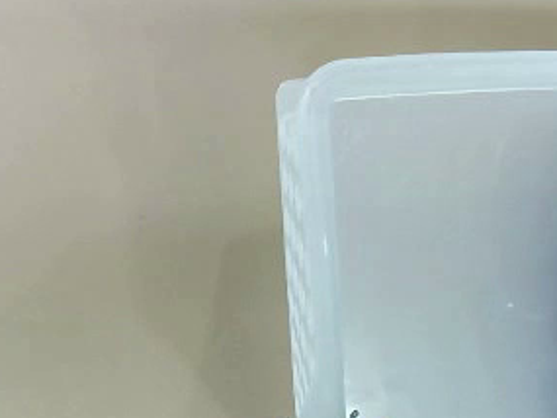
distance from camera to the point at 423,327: 237 millimetres
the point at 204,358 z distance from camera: 274 millimetres
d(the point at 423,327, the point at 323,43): 104 millimetres
